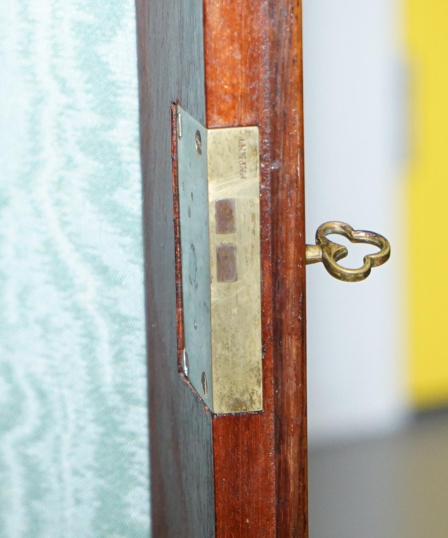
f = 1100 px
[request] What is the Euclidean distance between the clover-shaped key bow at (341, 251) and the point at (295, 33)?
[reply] Approx. 2.6 inches
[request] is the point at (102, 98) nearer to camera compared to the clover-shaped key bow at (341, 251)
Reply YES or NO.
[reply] NO
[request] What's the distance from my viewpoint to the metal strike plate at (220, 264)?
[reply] Approx. 10.7 inches
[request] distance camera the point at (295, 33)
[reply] Approx. 10.6 inches
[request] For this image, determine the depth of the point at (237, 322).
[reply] Approx. 10.9 inches
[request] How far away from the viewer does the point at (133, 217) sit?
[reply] Approx. 15.5 inches
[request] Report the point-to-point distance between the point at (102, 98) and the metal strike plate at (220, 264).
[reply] Approx. 5.2 inches
